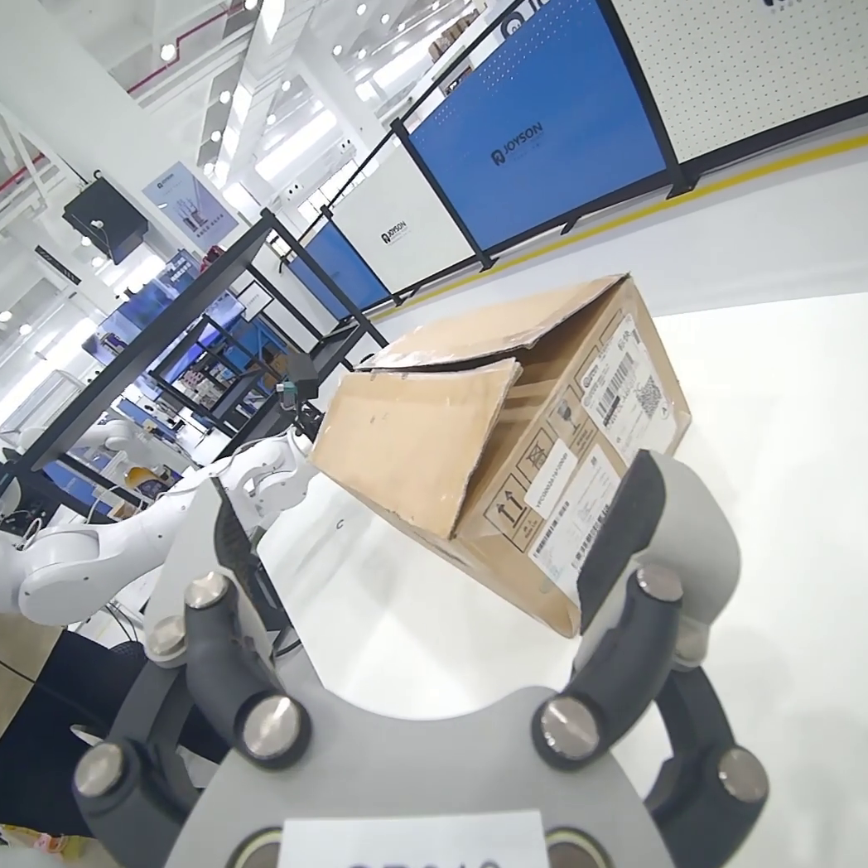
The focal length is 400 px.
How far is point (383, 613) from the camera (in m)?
0.470
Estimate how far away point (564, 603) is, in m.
0.311
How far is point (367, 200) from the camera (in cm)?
333.6
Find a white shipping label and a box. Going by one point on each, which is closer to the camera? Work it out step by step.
White shipping label: pixel (561, 547), depth: about 29.8 cm
Box: pixel (505, 378), depth: about 25.5 cm
Compare the depths: 25.5 < 29.8
Closer: box
